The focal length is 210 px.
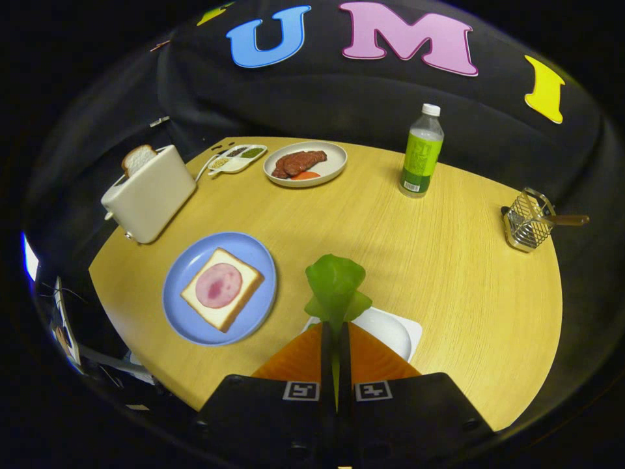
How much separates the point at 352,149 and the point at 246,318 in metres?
0.536

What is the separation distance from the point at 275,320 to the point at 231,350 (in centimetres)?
8.3

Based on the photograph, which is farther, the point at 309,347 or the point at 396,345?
the point at 396,345

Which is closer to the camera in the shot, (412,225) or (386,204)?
(412,225)

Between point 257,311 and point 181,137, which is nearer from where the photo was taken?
point 257,311

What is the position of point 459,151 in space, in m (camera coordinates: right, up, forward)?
(0.406, 0.281, 0.458)

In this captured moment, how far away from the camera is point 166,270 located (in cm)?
34.4

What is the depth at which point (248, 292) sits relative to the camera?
269 mm

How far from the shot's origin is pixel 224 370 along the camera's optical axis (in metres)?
0.212

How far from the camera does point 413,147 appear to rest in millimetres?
308

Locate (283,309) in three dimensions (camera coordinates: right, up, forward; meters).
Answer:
(-0.041, -0.114, 0.270)

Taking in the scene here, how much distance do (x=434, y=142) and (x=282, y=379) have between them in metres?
0.388

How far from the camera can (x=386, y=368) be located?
7.9cm

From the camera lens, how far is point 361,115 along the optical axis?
0.516 m

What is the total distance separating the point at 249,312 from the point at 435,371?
256mm

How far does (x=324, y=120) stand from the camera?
584mm

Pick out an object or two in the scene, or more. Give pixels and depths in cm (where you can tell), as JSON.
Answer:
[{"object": "leafy greens", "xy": [336, 283]}, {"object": "pale wooden counter", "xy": [437, 260], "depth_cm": 28.3}, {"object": "green bottle", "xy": [421, 153], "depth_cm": 30.5}, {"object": "blue plate", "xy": [183, 312], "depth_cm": 26.4}, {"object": "wire holder", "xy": [527, 228]}, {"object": "toaster", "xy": [150, 192]}]

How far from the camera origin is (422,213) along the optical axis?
35.4 centimetres
